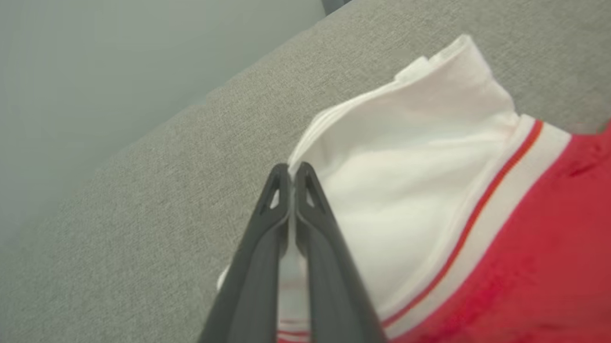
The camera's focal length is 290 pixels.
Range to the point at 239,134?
~8.0 inches.
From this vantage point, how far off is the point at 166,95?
~19.9 inches.
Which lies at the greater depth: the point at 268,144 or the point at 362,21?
The point at 362,21.
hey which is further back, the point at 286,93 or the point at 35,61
The point at 35,61.
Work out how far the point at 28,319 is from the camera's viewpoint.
~7.2 inches.
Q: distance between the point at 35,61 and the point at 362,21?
~18.7 inches.
